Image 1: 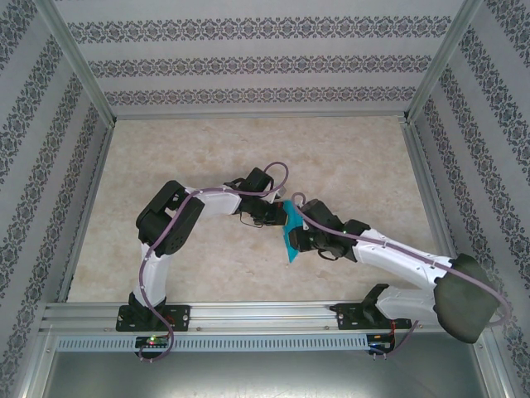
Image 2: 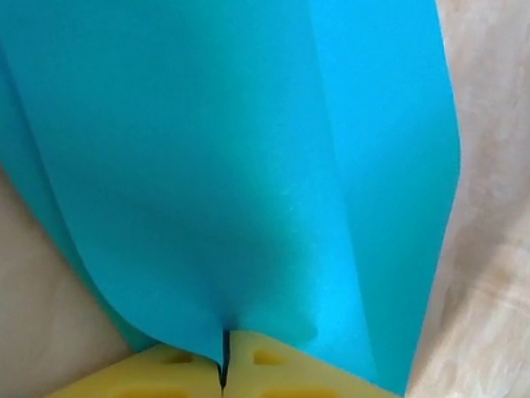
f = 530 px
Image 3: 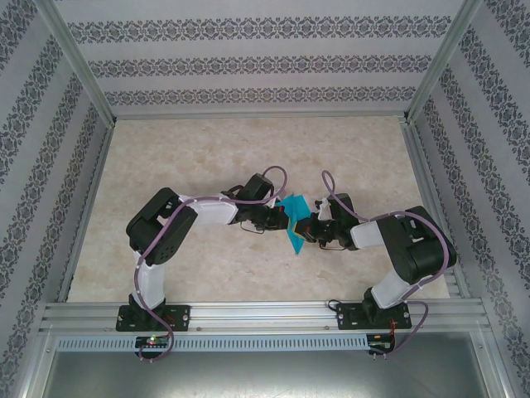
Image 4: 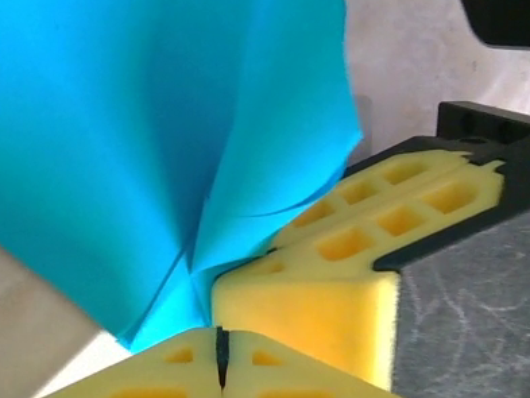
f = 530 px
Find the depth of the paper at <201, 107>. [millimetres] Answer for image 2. 71
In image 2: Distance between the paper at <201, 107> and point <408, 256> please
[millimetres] 93
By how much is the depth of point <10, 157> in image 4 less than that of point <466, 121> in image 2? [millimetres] 78
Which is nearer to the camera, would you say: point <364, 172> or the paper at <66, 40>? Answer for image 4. paper at <66, 40>
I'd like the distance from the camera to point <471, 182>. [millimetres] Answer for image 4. 109
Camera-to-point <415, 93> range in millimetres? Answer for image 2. 128
